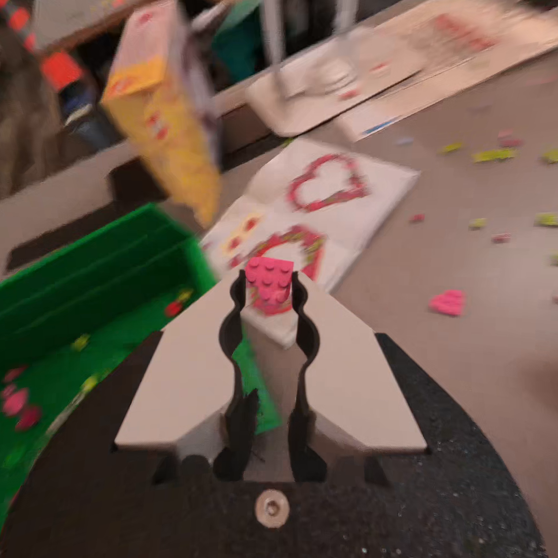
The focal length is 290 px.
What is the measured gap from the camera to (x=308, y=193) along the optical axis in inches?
14.10

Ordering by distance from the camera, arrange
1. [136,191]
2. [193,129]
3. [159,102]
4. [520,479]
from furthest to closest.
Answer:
[136,191], [193,129], [159,102], [520,479]

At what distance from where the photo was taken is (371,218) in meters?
0.325

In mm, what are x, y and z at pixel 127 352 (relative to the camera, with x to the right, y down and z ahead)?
(-165, 81, 309)

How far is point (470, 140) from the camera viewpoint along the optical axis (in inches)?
14.09

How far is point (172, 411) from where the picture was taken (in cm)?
6.7

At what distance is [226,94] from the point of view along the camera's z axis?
51.9 cm

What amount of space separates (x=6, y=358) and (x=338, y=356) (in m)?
0.397

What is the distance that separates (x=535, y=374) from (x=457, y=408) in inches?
8.87

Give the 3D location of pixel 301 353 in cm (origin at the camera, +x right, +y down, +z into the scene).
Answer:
(2.1, 7.1, 27.4)

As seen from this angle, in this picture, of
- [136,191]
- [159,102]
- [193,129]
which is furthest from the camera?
[136,191]

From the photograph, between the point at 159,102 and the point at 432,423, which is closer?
the point at 432,423

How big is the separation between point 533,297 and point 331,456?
279 millimetres

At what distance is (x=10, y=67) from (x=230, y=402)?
4.792 m

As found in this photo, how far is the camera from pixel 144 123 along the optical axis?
0.867ft

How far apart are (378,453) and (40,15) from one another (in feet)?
6.867

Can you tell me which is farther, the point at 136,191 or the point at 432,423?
the point at 136,191

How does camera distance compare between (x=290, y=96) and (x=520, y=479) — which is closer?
(x=520, y=479)

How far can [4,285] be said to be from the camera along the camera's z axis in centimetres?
25.5

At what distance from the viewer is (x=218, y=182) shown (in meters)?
0.409

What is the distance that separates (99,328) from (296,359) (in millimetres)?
234

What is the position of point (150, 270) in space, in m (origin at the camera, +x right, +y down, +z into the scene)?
(-0.135, -0.008, 0.308)

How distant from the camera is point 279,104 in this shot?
0.464 m
